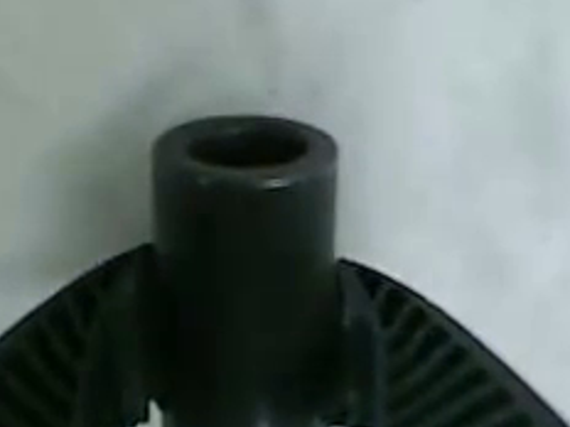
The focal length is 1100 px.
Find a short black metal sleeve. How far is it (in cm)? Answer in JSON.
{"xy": [242, 185], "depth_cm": 11.6}
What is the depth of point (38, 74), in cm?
13.5
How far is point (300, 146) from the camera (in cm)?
13.0
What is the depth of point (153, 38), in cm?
13.4
